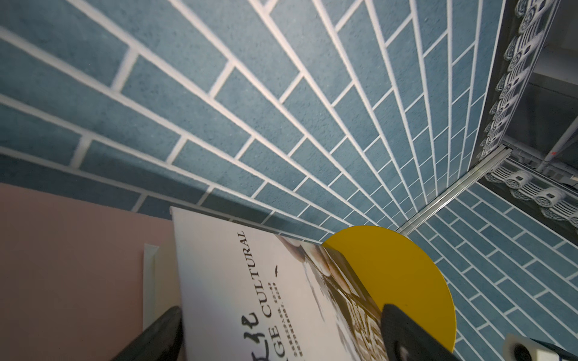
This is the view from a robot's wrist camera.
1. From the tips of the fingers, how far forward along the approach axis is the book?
Still 3.4 cm.
